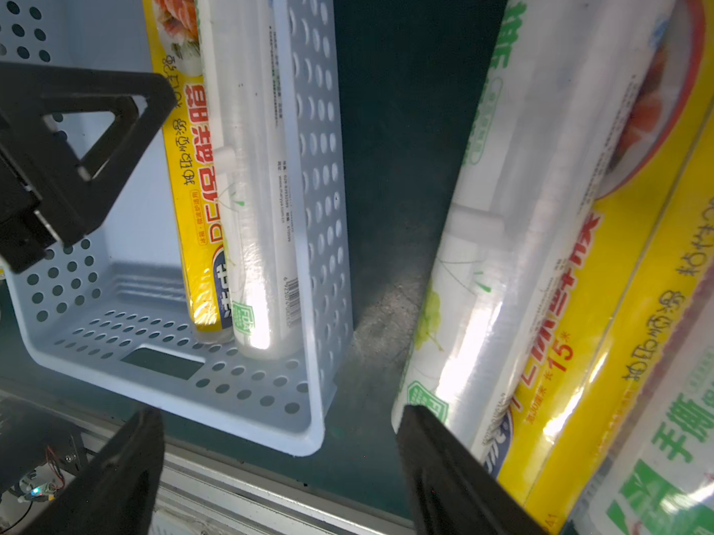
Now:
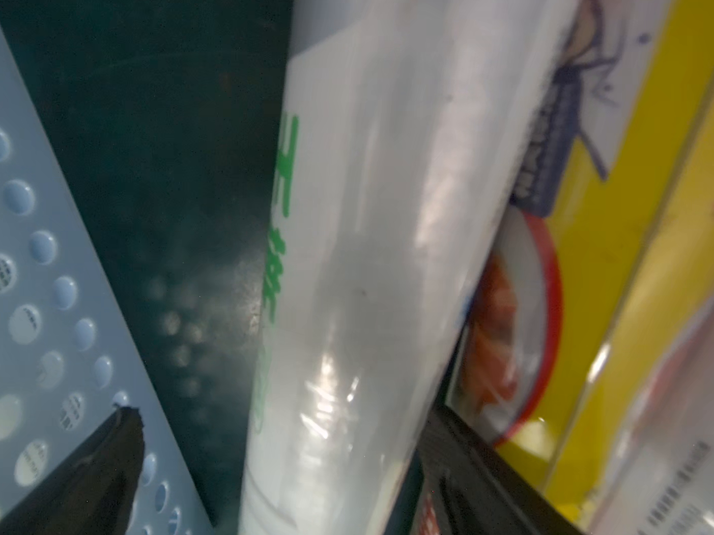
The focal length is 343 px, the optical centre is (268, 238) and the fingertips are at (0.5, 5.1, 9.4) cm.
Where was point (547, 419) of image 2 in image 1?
[680, 138]
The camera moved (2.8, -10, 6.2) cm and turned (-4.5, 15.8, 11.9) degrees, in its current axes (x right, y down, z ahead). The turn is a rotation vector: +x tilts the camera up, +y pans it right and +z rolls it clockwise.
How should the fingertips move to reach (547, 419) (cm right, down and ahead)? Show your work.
Same point in image 1: (680, 138)
Lens distortion: small
Corrected for the turn = (680, 138) rotated by (4.5, -15.8, -11.9) degrees = (488, 75)
Disparity in y = 75 − 419 = -344 px
Pixels from centre = 75 − 238 = -163 px
Depth = (focal length × move down − pixels from centre × move ahead) ÷ disparity = (343 × (-10) − (-163) × 6.2) ÷ (-344) = (-3430 − (-1010.6)) ÷ (-344) = -2419.4 ÷ (-344) = 7.0 cm
Right of the camera ≈ 5.7 cm
Down from the camera ≈ 3.5 cm
Offset = (right, down, depth) − fingertips = (5.7, 3.5, 7.0) − (0.5, 5.1, 9.4) = (5.2, -1.6, -2.4) cm
If I closed now, would that point be between the fingertips? no
